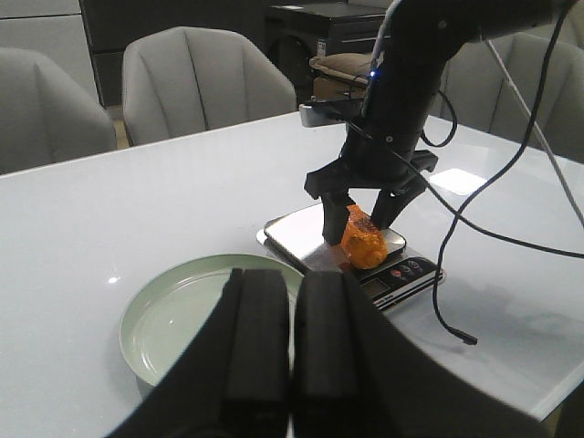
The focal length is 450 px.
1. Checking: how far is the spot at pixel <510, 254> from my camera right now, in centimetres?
About 58.1 centimetres
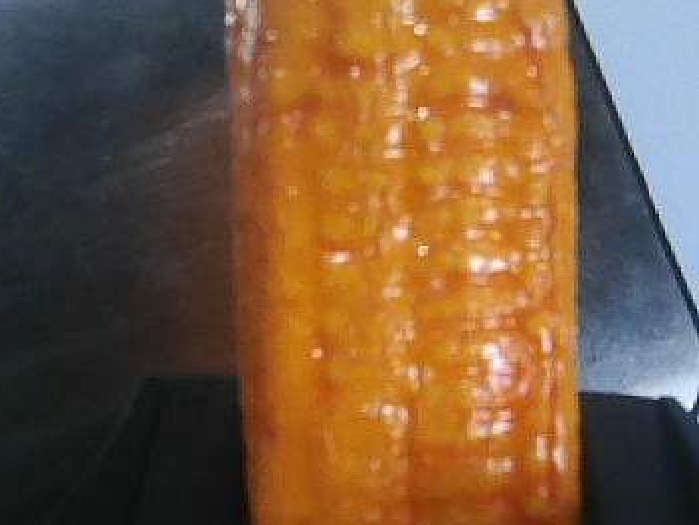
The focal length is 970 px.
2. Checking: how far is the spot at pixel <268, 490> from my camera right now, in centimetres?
About 9.0 centimetres
